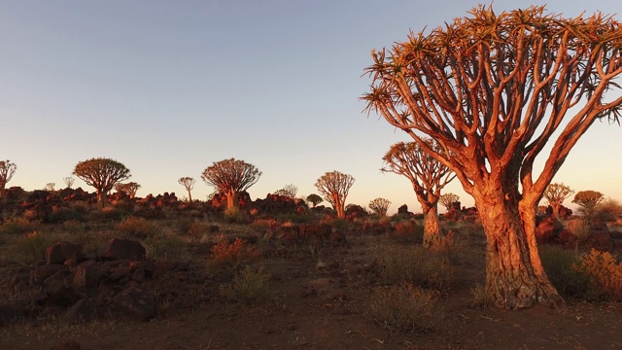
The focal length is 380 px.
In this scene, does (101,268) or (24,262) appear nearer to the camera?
(101,268)

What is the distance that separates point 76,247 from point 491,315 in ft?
32.0

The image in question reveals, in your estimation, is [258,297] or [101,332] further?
[258,297]

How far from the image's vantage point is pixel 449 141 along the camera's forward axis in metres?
7.61

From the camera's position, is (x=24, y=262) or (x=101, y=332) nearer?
(x=101, y=332)

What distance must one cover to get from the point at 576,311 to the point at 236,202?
1081 inches

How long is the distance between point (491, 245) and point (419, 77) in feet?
12.0

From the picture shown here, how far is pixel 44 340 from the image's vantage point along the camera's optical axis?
6016 mm

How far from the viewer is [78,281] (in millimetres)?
8086

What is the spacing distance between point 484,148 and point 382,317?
3.81 metres

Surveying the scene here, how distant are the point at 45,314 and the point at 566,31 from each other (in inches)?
423

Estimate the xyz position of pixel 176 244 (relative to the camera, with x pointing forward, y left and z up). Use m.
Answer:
(13.34, 4.71, -2.43)

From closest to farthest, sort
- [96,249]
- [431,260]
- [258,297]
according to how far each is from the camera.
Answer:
[258,297] → [431,260] → [96,249]

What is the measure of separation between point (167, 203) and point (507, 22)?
32.3 m

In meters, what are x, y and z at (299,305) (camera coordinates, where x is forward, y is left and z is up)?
(7.75, 0.23, -2.66)

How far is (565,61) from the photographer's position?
691 centimetres

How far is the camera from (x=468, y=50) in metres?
7.33

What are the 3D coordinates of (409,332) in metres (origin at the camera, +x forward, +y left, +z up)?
(5.91, -1.53, -2.45)

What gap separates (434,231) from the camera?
594 inches

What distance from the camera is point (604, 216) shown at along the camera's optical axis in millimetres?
31188

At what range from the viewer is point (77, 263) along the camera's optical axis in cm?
952

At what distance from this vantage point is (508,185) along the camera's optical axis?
294 inches

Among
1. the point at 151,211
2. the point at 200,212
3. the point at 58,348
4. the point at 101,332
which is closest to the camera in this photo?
the point at 58,348
